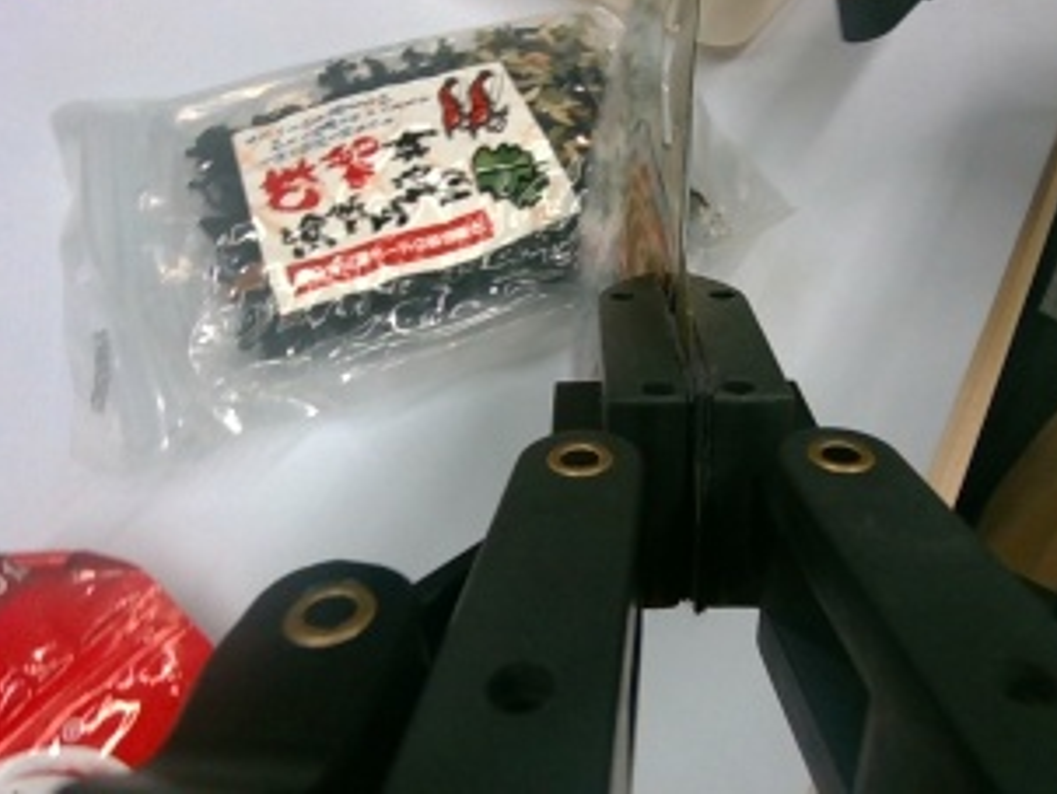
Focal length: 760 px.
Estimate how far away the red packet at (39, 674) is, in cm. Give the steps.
Actual span ≈ 5.3 cm
Edges: (22, 554), (49, 745)
Span in pixels = √((49 − 22)² + (745 − 554)²) = 193 px
Depth = focal length × actual span / span in pixels = 760 × 5.3 / 193 = 20.9 cm
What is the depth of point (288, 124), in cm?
32.1
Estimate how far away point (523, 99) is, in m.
0.327
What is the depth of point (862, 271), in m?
0.326
